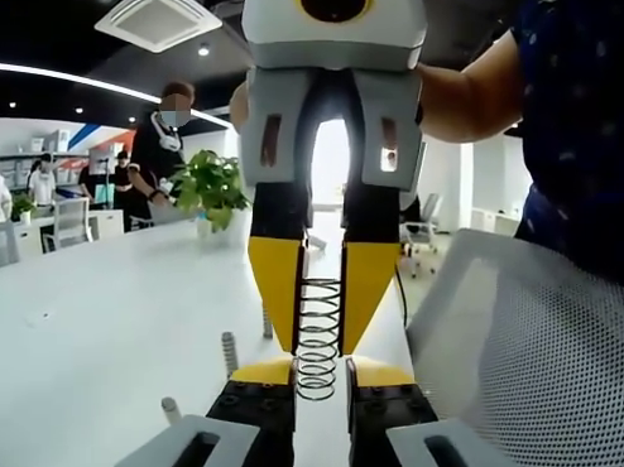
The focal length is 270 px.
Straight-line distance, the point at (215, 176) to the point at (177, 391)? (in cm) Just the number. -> 69.7
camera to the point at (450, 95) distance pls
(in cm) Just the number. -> 24.7
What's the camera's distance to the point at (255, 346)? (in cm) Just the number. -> 32.3
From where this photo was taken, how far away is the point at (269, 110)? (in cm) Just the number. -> 10.9
